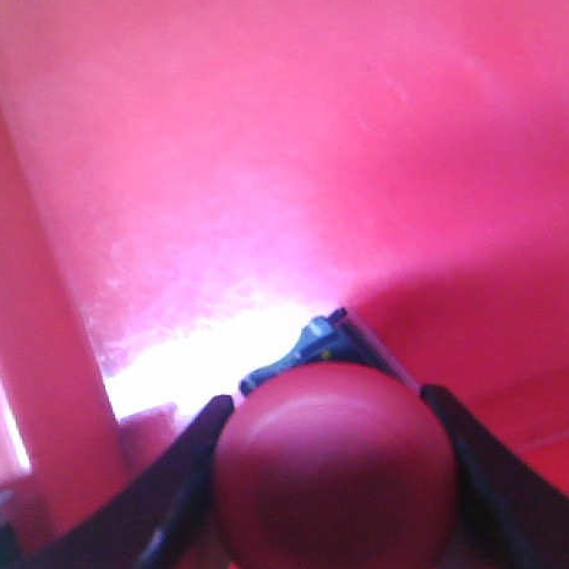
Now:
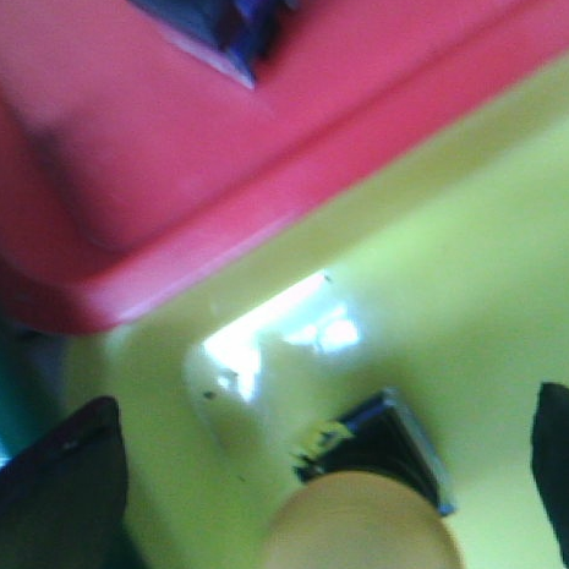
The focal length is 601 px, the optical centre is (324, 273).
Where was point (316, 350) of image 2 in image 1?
out of view
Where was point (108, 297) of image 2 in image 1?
out of view
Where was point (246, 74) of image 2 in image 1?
hidden
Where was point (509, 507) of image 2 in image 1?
out of view
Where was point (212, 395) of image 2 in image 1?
out of view
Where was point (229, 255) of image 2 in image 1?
out of view
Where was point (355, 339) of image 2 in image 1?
out of view
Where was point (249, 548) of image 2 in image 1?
out of view
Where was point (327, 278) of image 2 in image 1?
out of view
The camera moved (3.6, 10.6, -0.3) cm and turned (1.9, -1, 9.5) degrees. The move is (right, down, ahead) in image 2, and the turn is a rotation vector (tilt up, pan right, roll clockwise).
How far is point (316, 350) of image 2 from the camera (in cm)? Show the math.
In image 1: out of view, so can't triangulate
Depth by eye ≈ 18.5 cm
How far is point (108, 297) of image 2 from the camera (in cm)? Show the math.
In image 1: out of view, so can't triangulate
Depth by eye ≈ 16.0 cm
